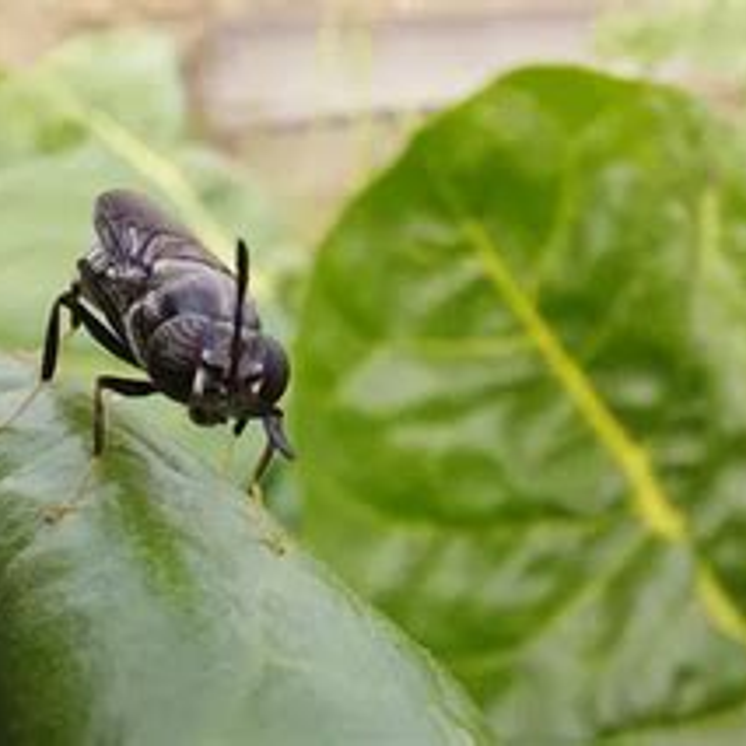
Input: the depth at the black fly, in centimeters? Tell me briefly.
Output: Looks like 21.5 centimetres.
